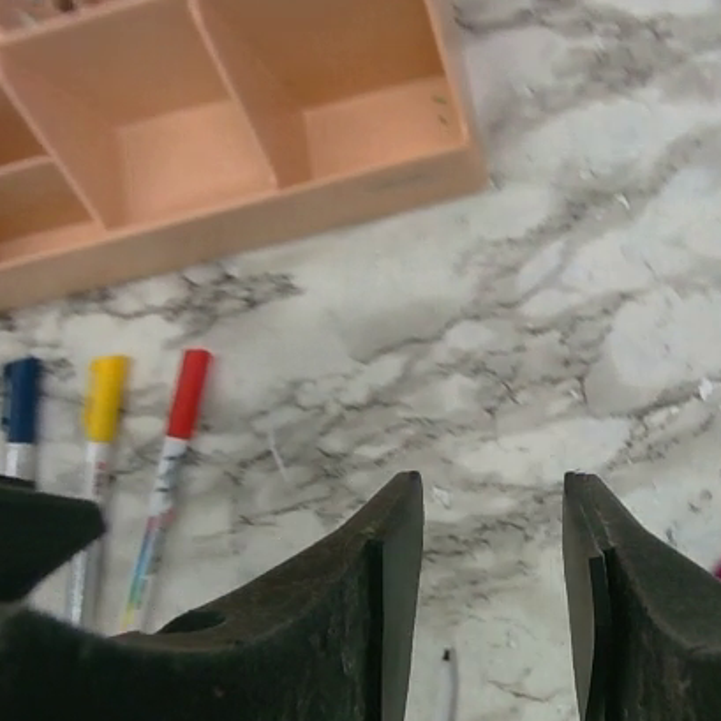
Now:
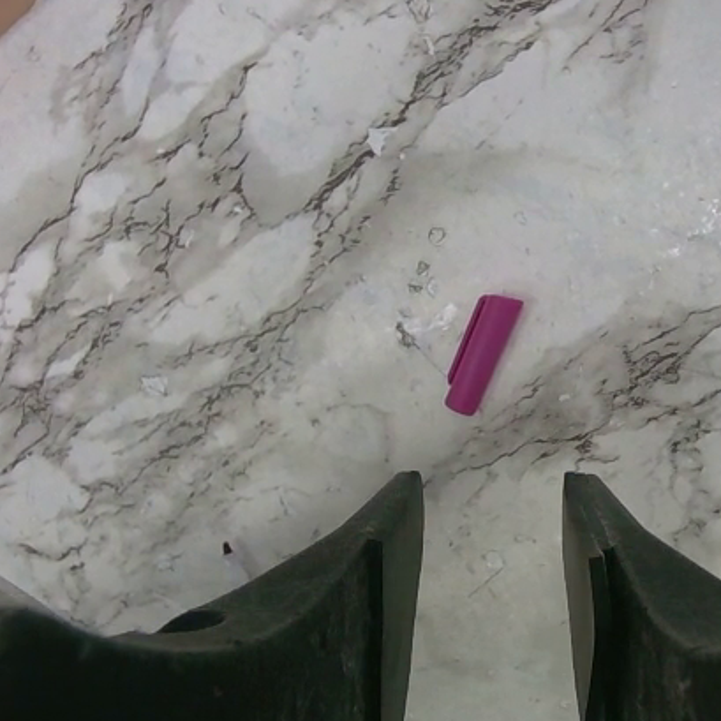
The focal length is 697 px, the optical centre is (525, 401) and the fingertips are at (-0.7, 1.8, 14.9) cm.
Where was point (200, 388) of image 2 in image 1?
[479, 514]
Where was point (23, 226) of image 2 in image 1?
[392, 334]
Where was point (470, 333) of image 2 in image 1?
out of view
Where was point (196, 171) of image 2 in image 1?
[552, 352]
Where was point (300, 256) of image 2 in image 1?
[610, 447]
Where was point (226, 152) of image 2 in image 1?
[583, 348]
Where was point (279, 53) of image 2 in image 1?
[655, 298]
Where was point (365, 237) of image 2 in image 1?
[669, 455]
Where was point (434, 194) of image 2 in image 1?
out of view
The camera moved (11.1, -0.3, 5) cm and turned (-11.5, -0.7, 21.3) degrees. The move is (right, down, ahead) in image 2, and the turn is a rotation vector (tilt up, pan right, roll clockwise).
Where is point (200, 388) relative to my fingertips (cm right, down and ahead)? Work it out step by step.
Match in image 1: (479, 514)
Lens distortion: small
Corrected for the turn = (479, 514) rotated by (11.5, 0.7, -21.3) degrees = (506, 384)
Disparity in x = 506 - 200 = 306 px
Pixels from centre = 506 - 525 = -19 px
Depth = (focal length · move right - pixels from centre · move ahead) / disparity = (697 · 11.1 - (-19) · 5) / 306 = (7736.7 - (-95)) / 306 = 7831.7 / 306 = 25.6 cm
Right of the camera = (x - centre x) · depth / focal length = (200 - 525) · 25.6 / 697 = -11.9 cm
Down from the camera = (y - centre y) · depth / focal length = (388 - 401) · 25.6 / 697 = -0.5 cm
Offset = (right, down, depth) - fingertips = (-11.9, -0.5, 25.6) - (-0.7, 1.8, 14.9) = (-11.2, -2.3, 10.7) cm
Between the fingers? no
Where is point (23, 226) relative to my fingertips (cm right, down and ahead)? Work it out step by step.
Match in image 1: (392, 334)
Lens distortion: small
Corrected for the turn = (392, 334) rotated by (11.5, 0.7, -21.3) degrees = (354, 246)
Disparity in x = 354 - 23 = 331 px
Pixels from centre = 354 - 525 = -171 px
Depth = (focal length · move right - pixels from centre · move ahead) / disparity = (697 · 11.1 - (-171) · 5) / 331 = (7736.7 - (-855)) / 331 = 8591.7 / 331 = 26.0 cm
Right of the camera ≈ -19.0 cm
Down from the camera ≈ -6.6 cm
Offset = (right, down, depth) - fingertips = (-19.0, -6.6, 26.0) - (-0.7, 1.8, 14.9) = (-18.3, -8.4, 11.1) cm
Between the fingers? no
